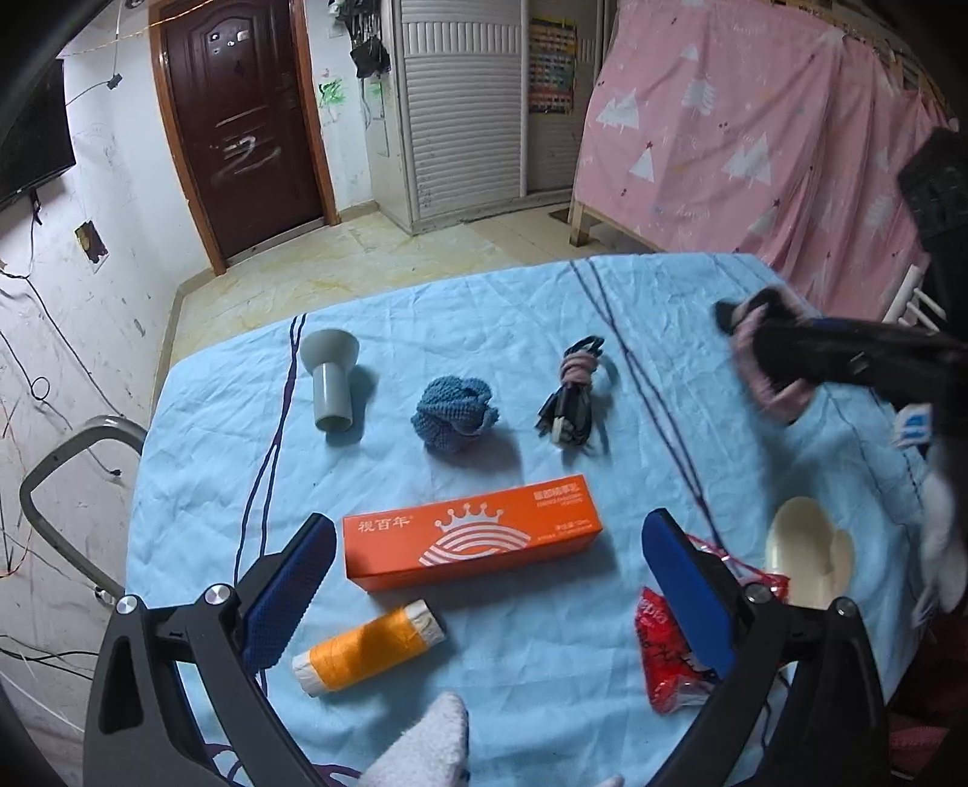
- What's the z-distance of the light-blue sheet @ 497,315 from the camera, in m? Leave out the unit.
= 0.230
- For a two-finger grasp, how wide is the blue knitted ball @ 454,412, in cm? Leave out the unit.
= 3.7
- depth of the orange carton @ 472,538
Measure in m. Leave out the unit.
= 0.120
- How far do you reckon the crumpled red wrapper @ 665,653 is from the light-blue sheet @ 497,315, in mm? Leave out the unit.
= 204
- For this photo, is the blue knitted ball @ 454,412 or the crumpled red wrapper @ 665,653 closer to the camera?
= crumpled red wrapper
